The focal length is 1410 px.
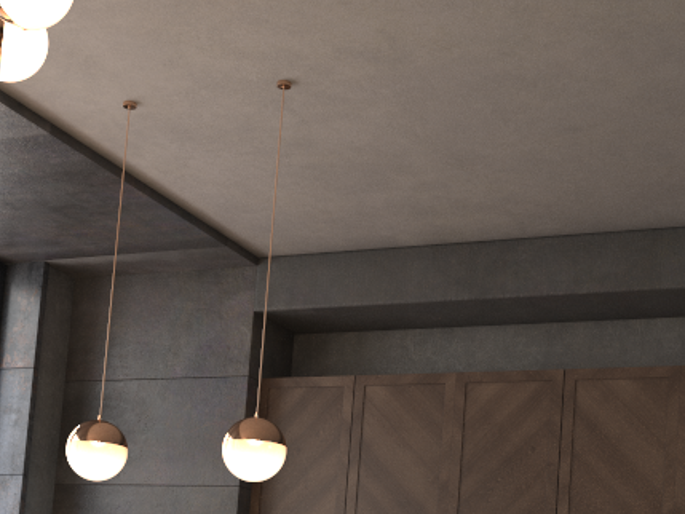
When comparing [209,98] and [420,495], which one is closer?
[209,98]

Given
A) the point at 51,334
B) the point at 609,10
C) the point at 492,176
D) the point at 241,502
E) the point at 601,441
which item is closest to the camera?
the point at 609,10

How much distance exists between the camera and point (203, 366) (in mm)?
7691

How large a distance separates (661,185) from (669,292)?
679 millimetres

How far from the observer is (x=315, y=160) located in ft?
20.8

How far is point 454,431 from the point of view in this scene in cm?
711

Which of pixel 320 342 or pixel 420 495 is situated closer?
pixel 420 495

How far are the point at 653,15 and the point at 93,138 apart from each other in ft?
8.32

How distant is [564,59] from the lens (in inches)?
207

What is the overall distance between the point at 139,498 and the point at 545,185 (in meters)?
2.83

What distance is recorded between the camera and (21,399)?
7724 mm

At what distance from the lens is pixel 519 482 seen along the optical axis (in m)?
6.88

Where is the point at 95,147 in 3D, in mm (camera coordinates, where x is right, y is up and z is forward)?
(-1089, 469, 6387)

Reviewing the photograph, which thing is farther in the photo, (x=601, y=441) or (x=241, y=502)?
(x=241, y=502)

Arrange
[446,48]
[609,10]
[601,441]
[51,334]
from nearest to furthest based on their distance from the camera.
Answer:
[609,10] < [446,48] < [601,441] < [51,334]

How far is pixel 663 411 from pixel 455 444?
1.05 meters

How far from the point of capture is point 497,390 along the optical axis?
7.09 meters

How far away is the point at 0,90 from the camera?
231 inches

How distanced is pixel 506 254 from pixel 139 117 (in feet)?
6.79

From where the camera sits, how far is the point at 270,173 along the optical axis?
6.53m

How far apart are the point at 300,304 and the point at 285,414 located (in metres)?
0.59

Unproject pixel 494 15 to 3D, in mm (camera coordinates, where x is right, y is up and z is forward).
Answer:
(507, 792, 4974)

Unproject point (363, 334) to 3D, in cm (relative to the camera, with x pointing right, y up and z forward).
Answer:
(12, -43, 789)
